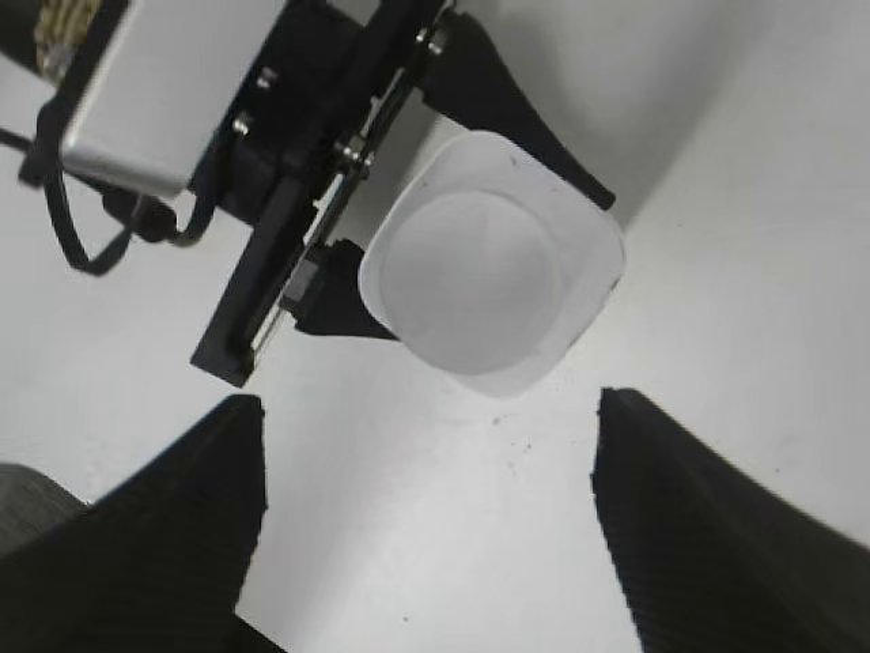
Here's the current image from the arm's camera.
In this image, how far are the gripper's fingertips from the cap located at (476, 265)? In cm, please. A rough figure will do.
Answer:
Approx. 4 centimeters
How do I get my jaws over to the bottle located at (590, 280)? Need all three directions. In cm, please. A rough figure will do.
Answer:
4 centimeters to the right, then 1 centimeter up, then 5 centimeters forward
